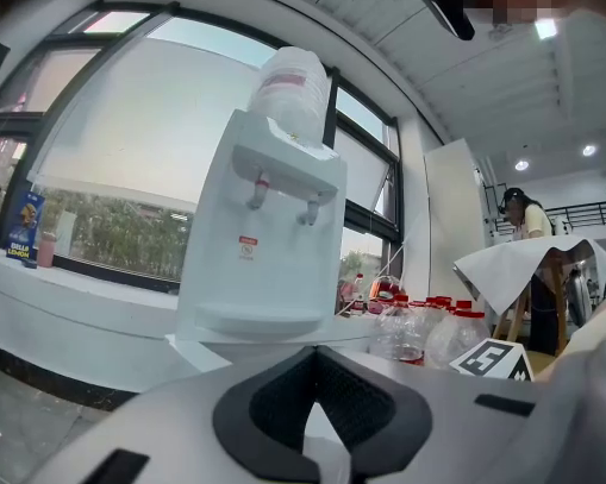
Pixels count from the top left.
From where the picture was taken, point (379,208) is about 161 cm away.
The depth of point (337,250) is 39 cm.
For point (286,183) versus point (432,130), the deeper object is point (432,130).
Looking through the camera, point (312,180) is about 37 cm away.
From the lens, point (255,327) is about 26 cm away.
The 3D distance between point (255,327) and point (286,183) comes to 28 cm.
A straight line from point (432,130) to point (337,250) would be 265 cm long.
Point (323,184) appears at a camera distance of 38 cm.
